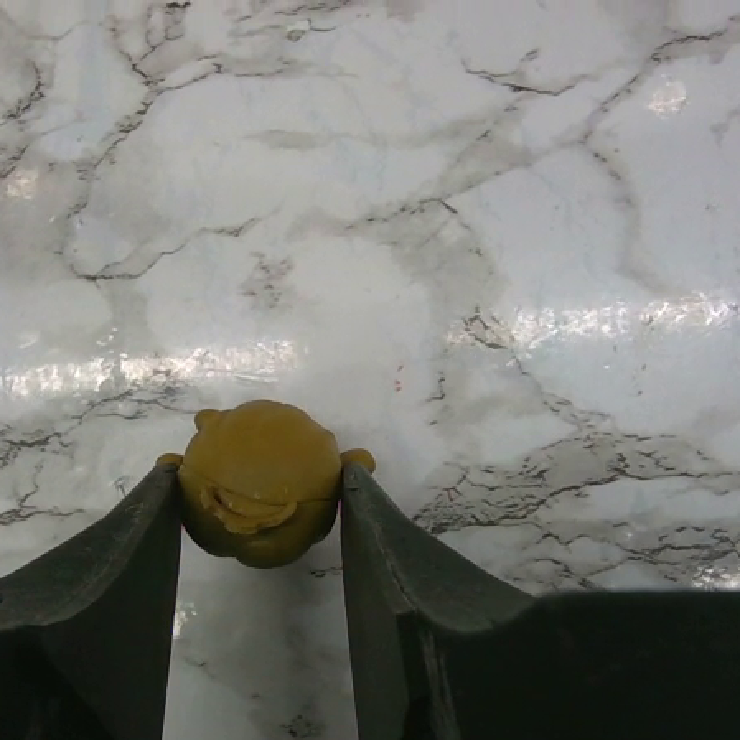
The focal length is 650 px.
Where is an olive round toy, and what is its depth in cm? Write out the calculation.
Pixel: (261, 468)
Edges: (205, 550), (302, 411)
Span in pixels = √((302 − 205)² + (550 − 411)²) = 169 px
True span ≈ 3.7 cm
Depth = focal length × true span / span in pixels = 650 × 3.7 / 169 = 14.2 cm
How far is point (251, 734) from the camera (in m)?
0.175
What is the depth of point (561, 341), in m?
0.171
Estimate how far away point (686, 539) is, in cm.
16.4
